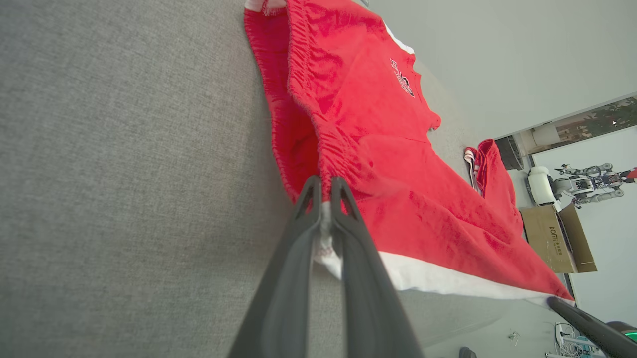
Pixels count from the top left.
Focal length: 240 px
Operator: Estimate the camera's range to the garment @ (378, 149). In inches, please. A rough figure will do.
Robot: 9 in from the camera.
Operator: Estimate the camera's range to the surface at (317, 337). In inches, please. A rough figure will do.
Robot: 7 in from the camera.
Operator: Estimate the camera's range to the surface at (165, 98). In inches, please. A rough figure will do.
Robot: 6 in from the camera.
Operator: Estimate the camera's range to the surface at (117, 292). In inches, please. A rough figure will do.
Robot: 4 in from the camera.
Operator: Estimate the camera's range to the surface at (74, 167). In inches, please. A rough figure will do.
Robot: 4 in from the camera.
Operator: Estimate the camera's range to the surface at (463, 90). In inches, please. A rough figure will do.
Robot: 38 in from the camera.
